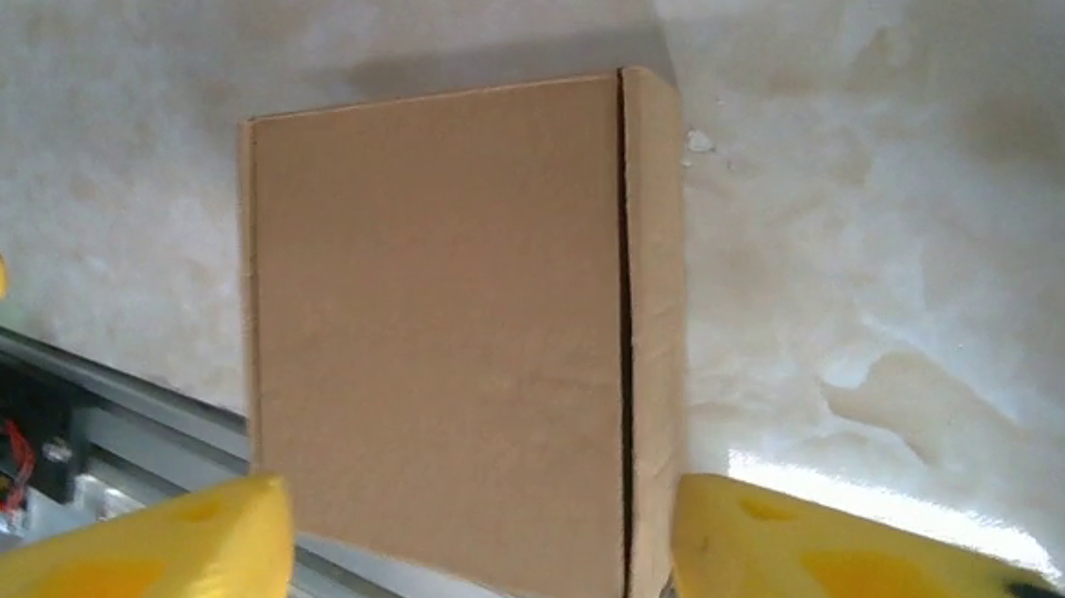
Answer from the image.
Would a 30 cm slot accommodate the box widthwise? (yes/no)
Yes

Find the distance between the box and the camera.
Approximately 22.2 cm

